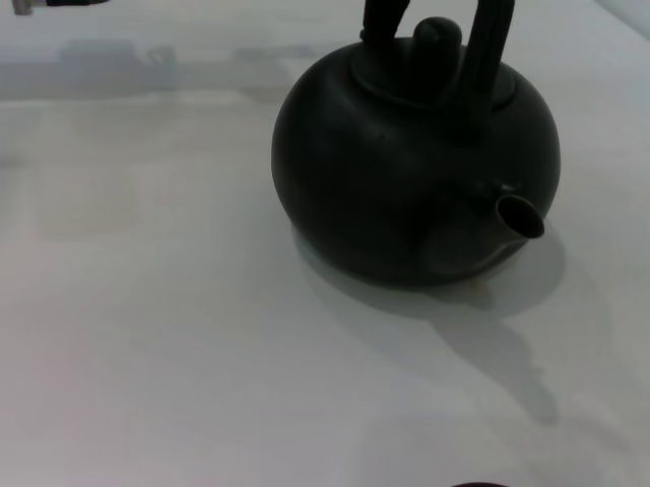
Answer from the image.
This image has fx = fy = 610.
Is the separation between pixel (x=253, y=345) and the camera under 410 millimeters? Yes
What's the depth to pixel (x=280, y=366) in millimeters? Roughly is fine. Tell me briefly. Maybe 238 millimeters.
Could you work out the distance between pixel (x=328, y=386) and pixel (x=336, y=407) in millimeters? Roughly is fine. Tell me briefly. Estimated: 10 millimeters.
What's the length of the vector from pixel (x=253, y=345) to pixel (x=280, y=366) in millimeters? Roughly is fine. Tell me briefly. approx 15 millimeters
